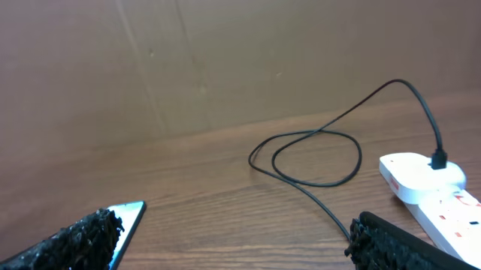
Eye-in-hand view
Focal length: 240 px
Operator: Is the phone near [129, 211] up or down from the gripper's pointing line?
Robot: down
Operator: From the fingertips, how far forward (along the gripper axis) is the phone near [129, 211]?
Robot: ~9.8 inches
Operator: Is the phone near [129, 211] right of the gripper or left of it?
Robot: left
